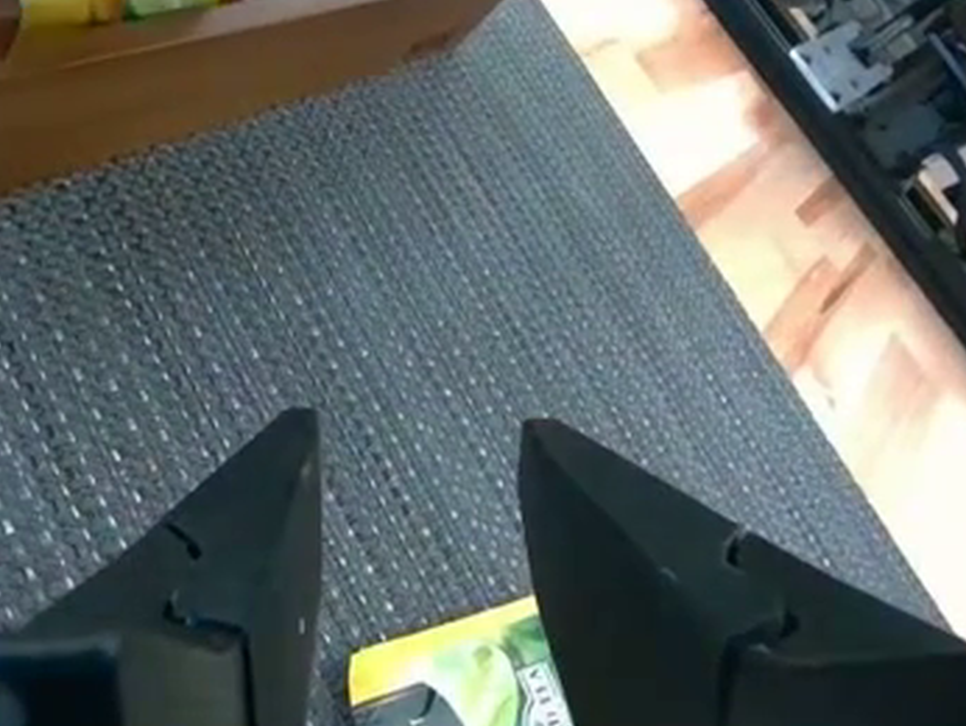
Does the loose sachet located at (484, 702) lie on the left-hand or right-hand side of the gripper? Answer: Right!
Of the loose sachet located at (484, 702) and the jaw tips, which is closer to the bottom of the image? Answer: The loose sachet located at (484, 702) is nearer the bottom of the image than the jaw tips.
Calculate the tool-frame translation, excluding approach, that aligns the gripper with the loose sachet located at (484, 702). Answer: Move the gripper 23 mm right and 116 mm down.
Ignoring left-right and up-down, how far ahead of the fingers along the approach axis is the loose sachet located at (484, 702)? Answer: Still 79 mm.
